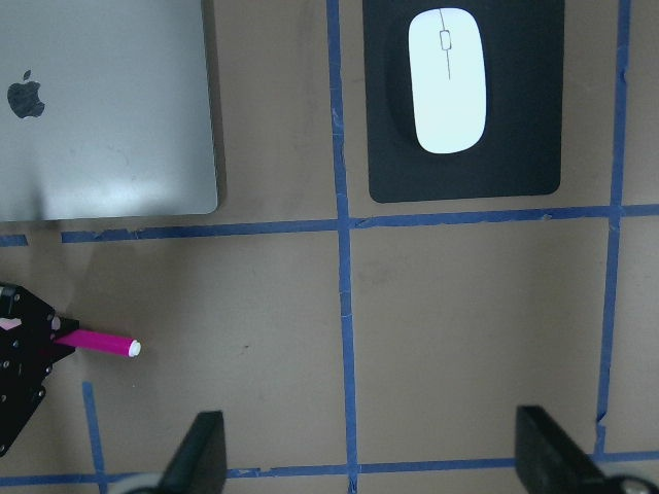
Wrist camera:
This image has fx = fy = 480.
1. Forward distance along the approach axis, fingertips to the silver notebook? Roughly is fine.
26 centimetres.
2. Calculate the end-effector-frame translation, excluding approach, that aligns the gripper with the silver notebook. Roughly is fine.
20 centimetres left, then 12 centimetres up.
3. What distance separates the mouse from the camera? Roughly is fine.
37 centimetres.
4. Looking through the wrist camera, do I go up or down to face the mouse head-on?
Up.
5. So is the mouse left of the fingers, or right of them?
Right.
